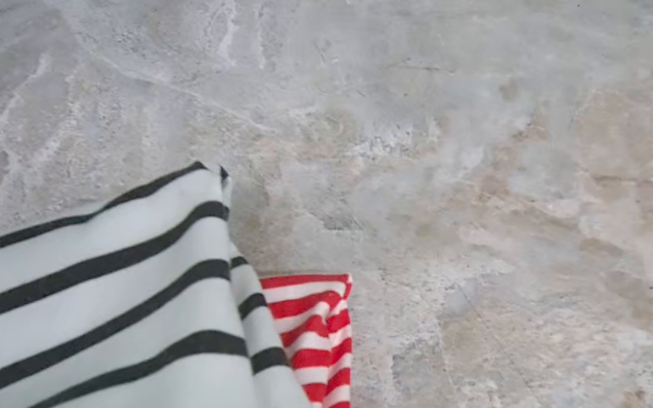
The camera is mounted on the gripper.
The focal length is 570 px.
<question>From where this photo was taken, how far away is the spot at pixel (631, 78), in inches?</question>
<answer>The depth is 11in.</answer>
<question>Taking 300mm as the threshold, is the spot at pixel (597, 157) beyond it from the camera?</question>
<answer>No.</answer>
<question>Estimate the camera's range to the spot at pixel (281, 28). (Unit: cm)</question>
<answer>31cm or so.</answer>
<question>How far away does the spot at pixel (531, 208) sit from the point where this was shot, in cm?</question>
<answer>Approximately 22cm.</answer>
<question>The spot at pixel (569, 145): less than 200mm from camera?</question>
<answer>No.</answer>
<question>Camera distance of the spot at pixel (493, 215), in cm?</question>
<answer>It's roughly 22cm from the lens.</answer>
